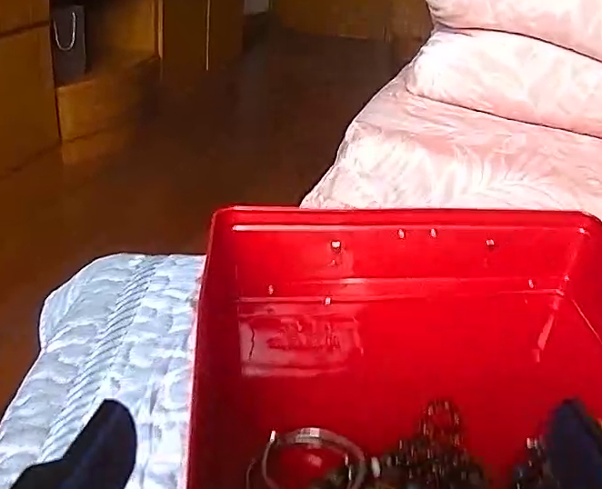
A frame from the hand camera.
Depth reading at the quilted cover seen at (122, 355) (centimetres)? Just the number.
30.4
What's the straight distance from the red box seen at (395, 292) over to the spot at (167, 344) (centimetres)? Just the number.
14.7
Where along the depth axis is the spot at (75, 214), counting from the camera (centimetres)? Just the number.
150.3
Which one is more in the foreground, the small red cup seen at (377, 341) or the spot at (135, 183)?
Not in frame.
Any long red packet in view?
No.
